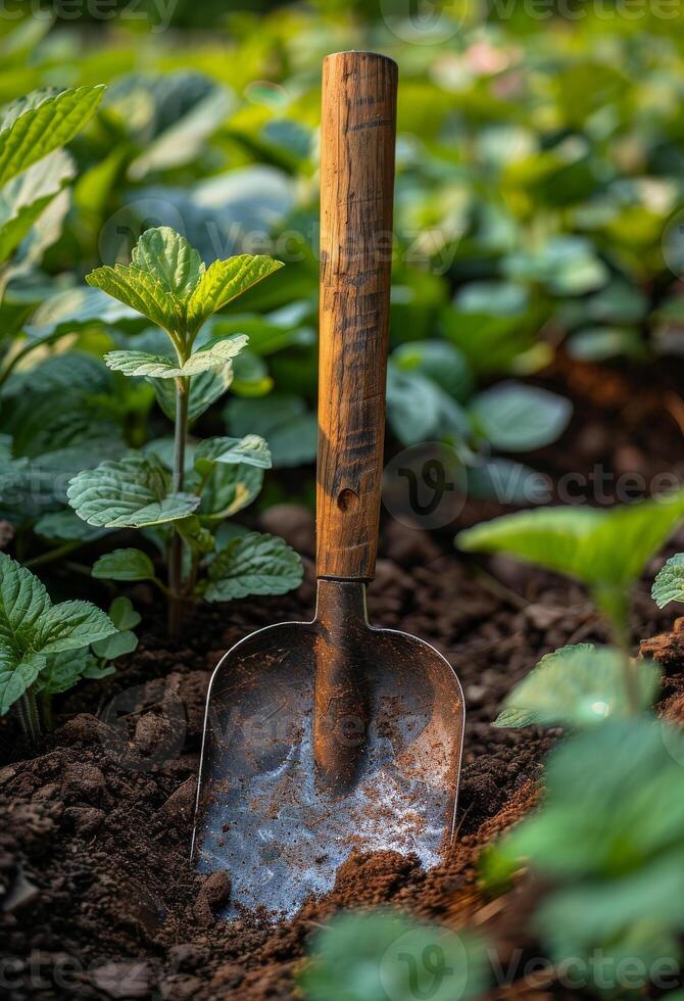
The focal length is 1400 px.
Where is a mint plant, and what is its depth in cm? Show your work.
Location: (211, 460)
Endpoints: (172, 230), (178, 628)
Span in the image = √((178 - 172)² + (628 - 230)²) = 398 px
Actual span ≈ 14.3 cm
Depth = focal length · actual span / span in the image = 1400 · 14.3 / 398 = 50.3 cm
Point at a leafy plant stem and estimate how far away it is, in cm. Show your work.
Location: (177, 489)
Endpoints: (173, 634), (183, 379)
Span in the image = √((183 - 173)² + (634 - 379)²) = 255 px
Actual span ≈ 9.8 cm
Depth = focal length · actual span / span in the image = 1400 · 9.8 / 255 = 53.8 cm
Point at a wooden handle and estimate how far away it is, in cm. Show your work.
Location: (353, 305)
Endpoints: (345, 579), (361, 52)
Span in the image = √((361 - 345)² + (579 - 52)²) = 527 px
Actual span ≈ 19.1 cm
Depth = focal length · actual span / span in the image = 1400 · 19.1 / 527 = 50.7 cm
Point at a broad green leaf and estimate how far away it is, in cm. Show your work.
Location: (577, 688)
Endpoints: (505, 705), (656, 670)
Span in the image = √((656 - 505)² + (705 - 670)²) = 155 px
Actual span ≈ 4.5 cm
Depth = focal length · actual span / span in the image = 1400 · 4.5 / 155 = 40.6 cm
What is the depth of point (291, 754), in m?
0.52
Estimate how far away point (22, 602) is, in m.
0.48
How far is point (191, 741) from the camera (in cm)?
52.3
